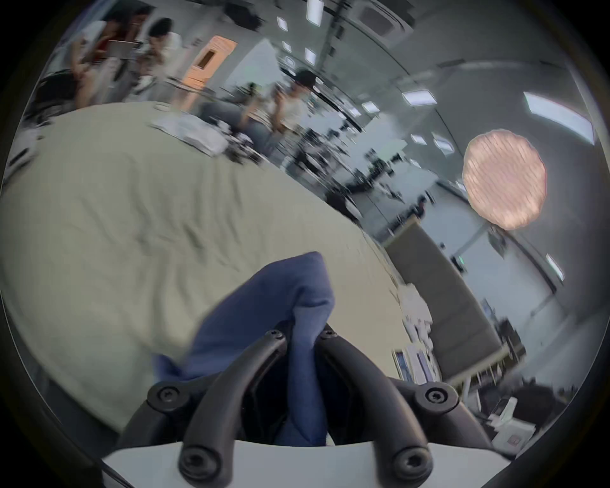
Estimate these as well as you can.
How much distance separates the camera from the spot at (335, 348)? 0.076 meters
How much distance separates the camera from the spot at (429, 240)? 1.073 meters
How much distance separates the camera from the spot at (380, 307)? 0.638 meters
